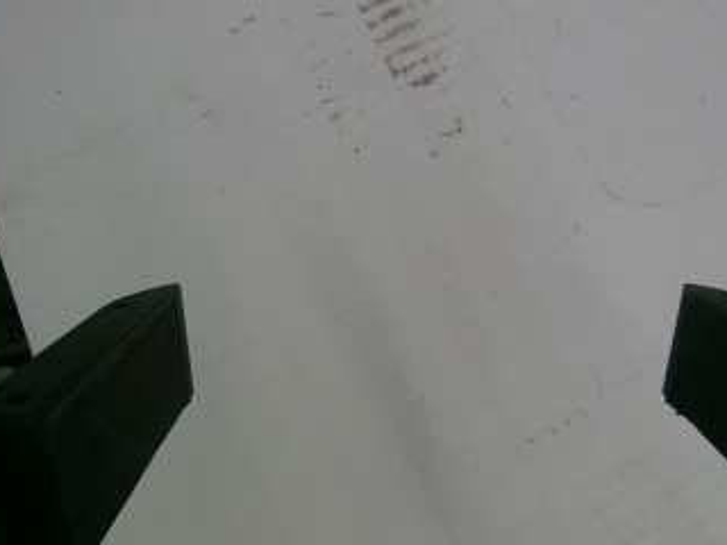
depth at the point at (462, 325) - 250 mm
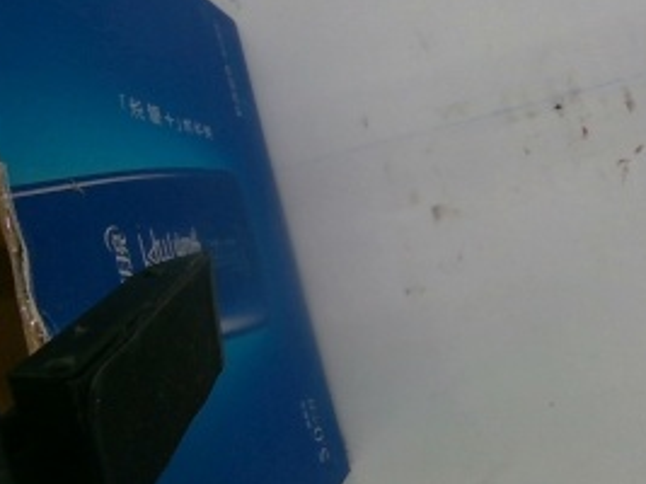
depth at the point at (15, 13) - 141 mm
